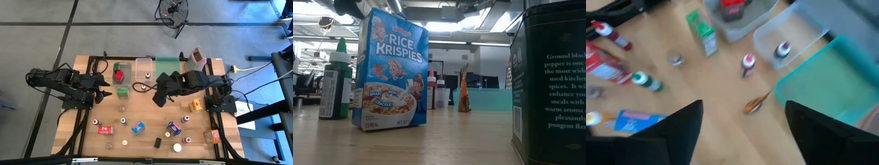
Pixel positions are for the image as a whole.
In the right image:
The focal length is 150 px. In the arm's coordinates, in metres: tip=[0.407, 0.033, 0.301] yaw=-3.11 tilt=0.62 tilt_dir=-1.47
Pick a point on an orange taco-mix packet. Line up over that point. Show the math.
Orange taco-mix packet: pixel (756, 104)
Where the gripper would land: (741, 117)
Gap right in the picture ≈ 0.039 m
Gap up in the picture ≈ 0.031 m
Picture right, in the arm's axes = (cos(yaw), sin(yaw)) = (cos(-3.11), sin(-3.11)) = (-1.000, -0.032)
Picture up, in the arm's axes = (-sin(yaw), cos(yaw)) = (0.032, -1.000)
Move = gap right · picture right + gap up · picture up = 0.039 · (-1.000, -0.032) + 0.031 · (0.032, -1.000) = (-0.038, -0.032) m
New position = tip + move = (0.407, 0.033) + (-0.038, -0.032) = (0.369, 0.001) m
Length of the move = √((-0.038)² + (-0.032)²) = 0.050 m
Lined up before the move (within 0.02 m)? 0.050 ≥ 0.02, so no
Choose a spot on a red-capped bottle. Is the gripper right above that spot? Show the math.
Red-capped bottle: pixel (747, 65)
Where the gripper would land: (741, 117)
Gap right in the picture ≈ 0.015 m
Gap up in the picture ≈ 0.119 m
Picture right, in the arm's axes = (cos(yaw), sin(yaw)) = (cos(-3.11), sin(-3.11)) = (-1.000, -0.032)
Picture up, in the arm's axes = (-sin(yaw), cos(yaw)) = (0.032, -1.000)
Move = gap right · picture right + gap up · picture up = 0.015 · (-1.000, -0.032) + 0.119 · (0.032, -1.000) = (-0.011, -0.119) m
New position = tip + move = (0.407, 0.033) + (-0.011, -0.119) = (0.396, -0.086) m
Length of the move = √((-0.011)² + (-0.119)²) = 0.120 m
Lined up (within 0.02 m)? 0.120 ≥ 0.02, so no
